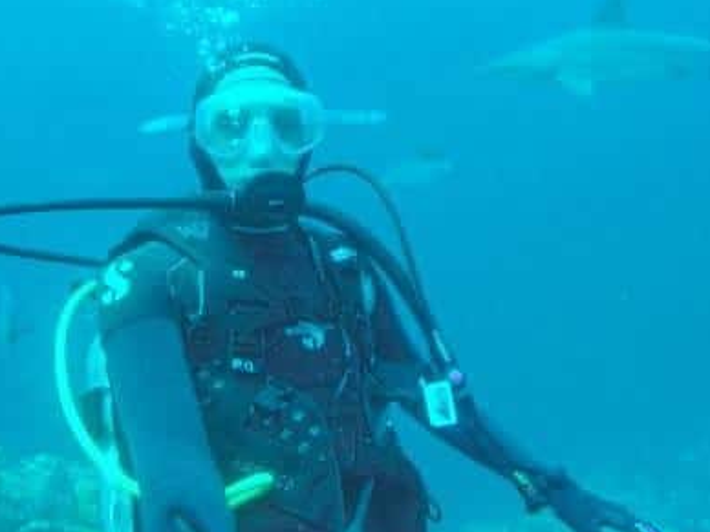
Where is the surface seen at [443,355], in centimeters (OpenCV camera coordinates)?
(31, 31, 329)

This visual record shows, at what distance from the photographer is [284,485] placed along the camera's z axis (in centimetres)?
272

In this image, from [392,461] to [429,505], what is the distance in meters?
0.29

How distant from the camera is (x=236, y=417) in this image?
2.74 metres

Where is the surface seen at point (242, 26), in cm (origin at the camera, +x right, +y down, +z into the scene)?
(-761, -1616, 6254)

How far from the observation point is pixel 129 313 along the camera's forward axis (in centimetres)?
264

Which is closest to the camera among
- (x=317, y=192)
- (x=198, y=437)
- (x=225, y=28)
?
(x=198, y=437)

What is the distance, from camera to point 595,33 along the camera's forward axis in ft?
43.0

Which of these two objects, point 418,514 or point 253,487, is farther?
point 418,514

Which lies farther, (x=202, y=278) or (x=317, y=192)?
(x=317, y=192)

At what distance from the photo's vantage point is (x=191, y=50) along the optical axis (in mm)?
71264

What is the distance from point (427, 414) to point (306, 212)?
0.86 meters

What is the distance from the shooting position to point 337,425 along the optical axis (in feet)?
9.72

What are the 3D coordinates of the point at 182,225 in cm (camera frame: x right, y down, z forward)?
(-57, -13, 302)

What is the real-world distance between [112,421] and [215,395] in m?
0.33

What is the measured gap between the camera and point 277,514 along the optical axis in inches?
106

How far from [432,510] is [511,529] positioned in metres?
12.8

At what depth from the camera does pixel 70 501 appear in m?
8.06

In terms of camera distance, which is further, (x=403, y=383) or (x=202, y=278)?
(x=403, y=383)

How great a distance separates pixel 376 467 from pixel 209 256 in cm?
86

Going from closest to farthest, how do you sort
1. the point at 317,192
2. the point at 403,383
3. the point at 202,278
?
the point at 202,278
the point at 403,383
the point at 317,192

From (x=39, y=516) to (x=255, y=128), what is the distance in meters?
5.55

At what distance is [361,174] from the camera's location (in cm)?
366
